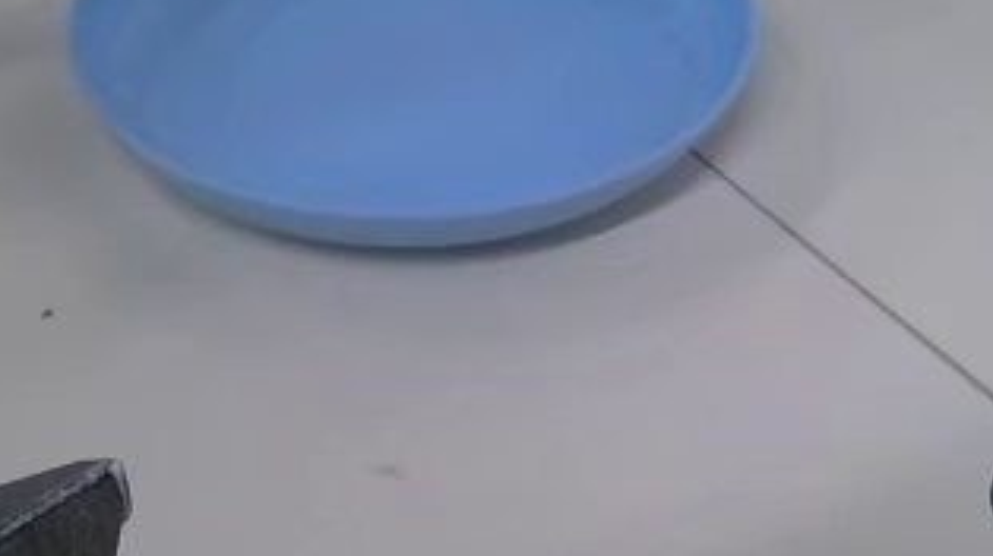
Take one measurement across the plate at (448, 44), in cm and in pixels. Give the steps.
Physical span ≈ 19.3 cm
Edges: (71, 44), (757, 44)
Span in pixels = 757 − 71 = 686 px
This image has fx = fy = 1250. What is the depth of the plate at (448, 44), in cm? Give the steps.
Distance = focal length × physical span ÷ span in pixels = 1250 × 19.3 ÷ 686 = 35.2 cm
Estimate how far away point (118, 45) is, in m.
0.375
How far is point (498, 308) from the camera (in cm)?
30.7
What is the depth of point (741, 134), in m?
0.359
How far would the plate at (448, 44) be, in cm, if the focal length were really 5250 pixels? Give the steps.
Distance = focal length × physical span ÷ span in pixels = 5250 × 19.3 ÷ 686 = 147.7 cm
